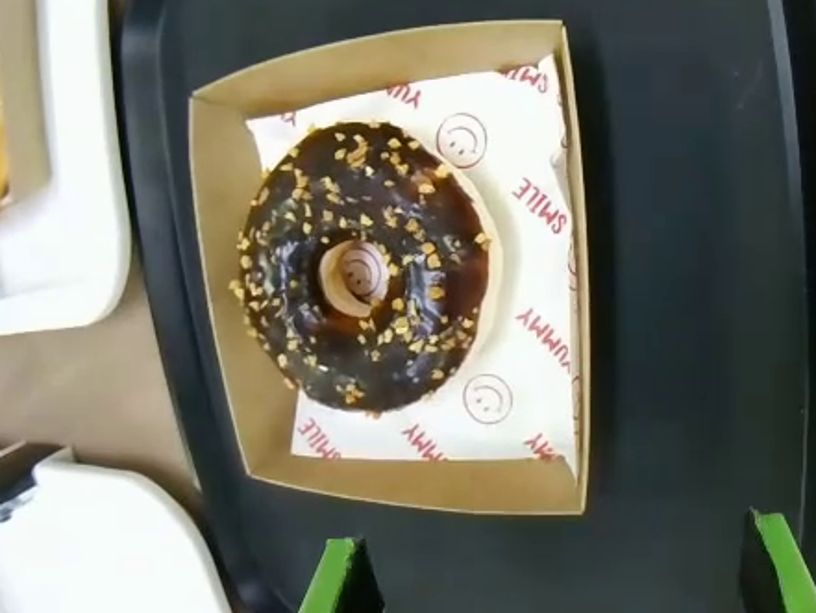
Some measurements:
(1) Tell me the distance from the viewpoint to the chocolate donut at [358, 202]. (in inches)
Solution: Its depth is about 7.8 inches.
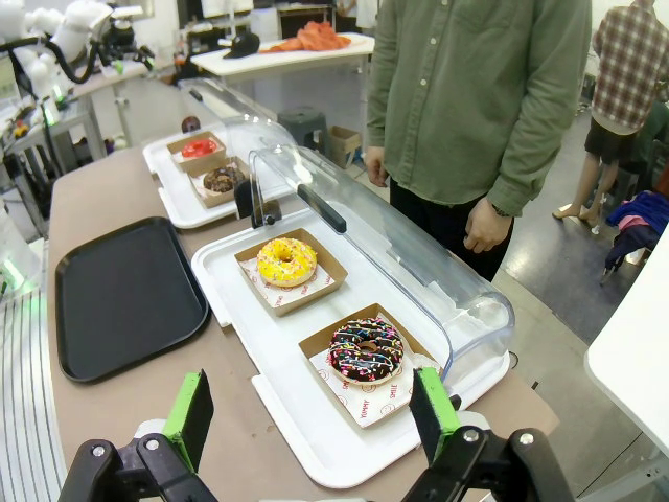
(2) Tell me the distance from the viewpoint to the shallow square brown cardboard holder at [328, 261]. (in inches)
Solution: Its depth is about 23.4 inches.
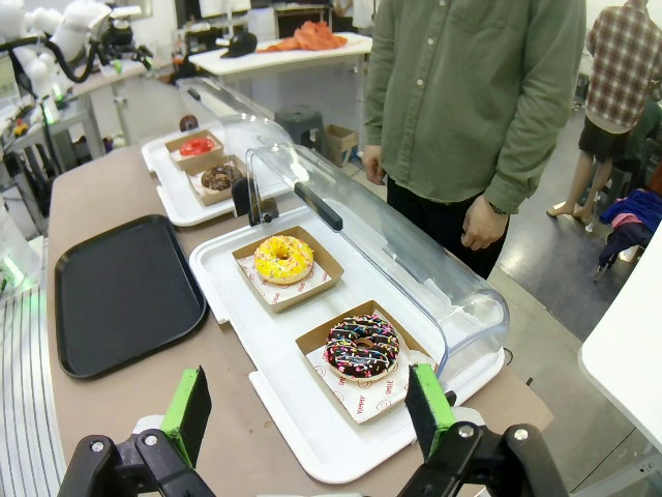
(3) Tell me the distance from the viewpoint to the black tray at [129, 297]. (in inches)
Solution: Its depth is about 22.3 inches.
